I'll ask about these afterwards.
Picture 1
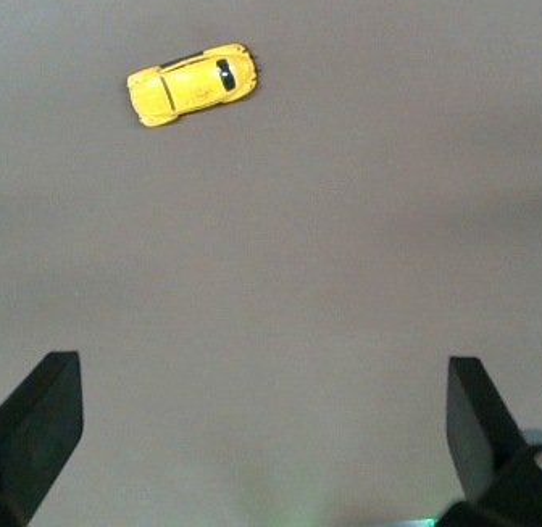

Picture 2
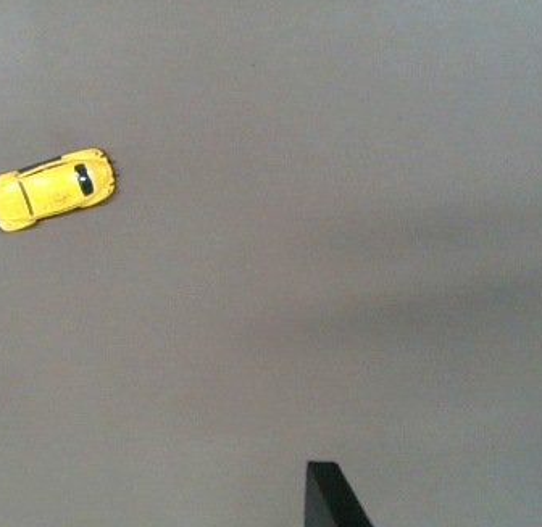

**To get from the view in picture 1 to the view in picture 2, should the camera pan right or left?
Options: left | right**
right

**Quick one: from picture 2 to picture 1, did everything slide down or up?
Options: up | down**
up

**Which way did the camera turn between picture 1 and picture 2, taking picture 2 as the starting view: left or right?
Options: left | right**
left

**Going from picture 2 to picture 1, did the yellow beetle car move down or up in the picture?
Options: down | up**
up

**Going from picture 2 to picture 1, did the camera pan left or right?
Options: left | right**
left

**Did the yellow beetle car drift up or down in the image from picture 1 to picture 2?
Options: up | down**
down

